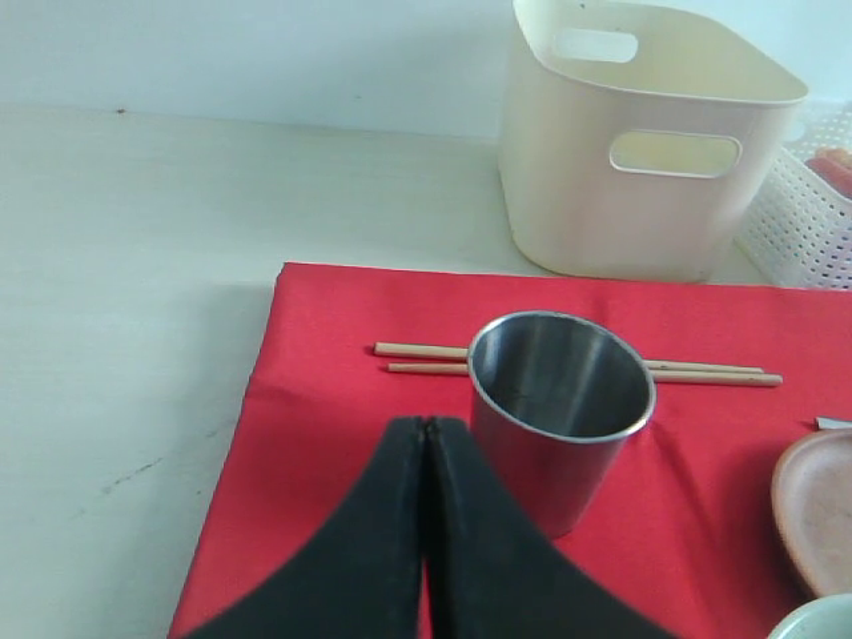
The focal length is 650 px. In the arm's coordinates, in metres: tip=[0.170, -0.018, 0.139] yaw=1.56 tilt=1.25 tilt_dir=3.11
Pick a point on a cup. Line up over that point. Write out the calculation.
Cup: pixel (559, 401)
Where the gripper would land: below the picture
Gap right in the picture ≈ 0.075 m
Gap up in the picture ≈ 0.138 m
Picture right, in the arm's axes = (cos(yaw), sin(yaw)) = (cos(1.56), sin(1.56)) = (0.011, 1.000)
Picture up, in the arm's axes = (-sin(yaw), cos(yaw)) = (-1.000, 0.011)
Move = gap right × picture right + gap up × picture up = 0.075 × (0.011, 1.000) + 0.138 × (-1.000, 0.011) = (-0.137, 0.077) m
Target = tip + move = (0.170, -0.018) + (-0.137, 0.077) = (0.033, 0.059) m
Length of the move = √((-0.137)² + 0.077²) = 0.157 m
Lined up already (within 0.02 m)? 0.157 ≥ 0.02, so no
